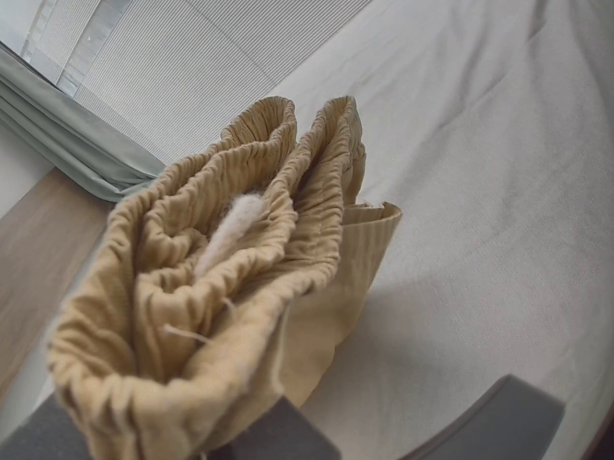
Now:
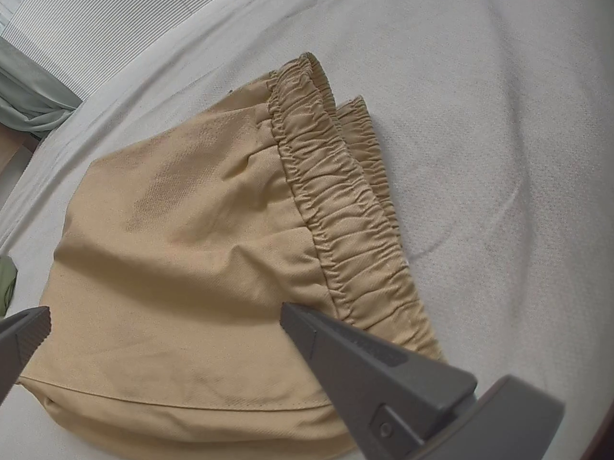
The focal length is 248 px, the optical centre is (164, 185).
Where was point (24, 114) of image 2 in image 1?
[115, 185]
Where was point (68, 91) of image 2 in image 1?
[158, 162]
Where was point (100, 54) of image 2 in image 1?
[187, 123]
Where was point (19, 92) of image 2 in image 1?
[109, 164]
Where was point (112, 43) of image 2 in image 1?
[199, 112]
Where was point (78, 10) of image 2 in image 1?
[163, 81]
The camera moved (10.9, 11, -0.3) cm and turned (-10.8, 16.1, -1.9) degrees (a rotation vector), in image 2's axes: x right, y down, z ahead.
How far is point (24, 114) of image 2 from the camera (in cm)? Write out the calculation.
Match in image 1: (115, 185)
Lens distortion: too large to triangulate
Depth ~ 108.1 cm
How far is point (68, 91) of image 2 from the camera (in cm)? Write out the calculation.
Match in image 1: (158, 162)
Lens distortion: too large to triangulate
Depth ~ 112.9 cm
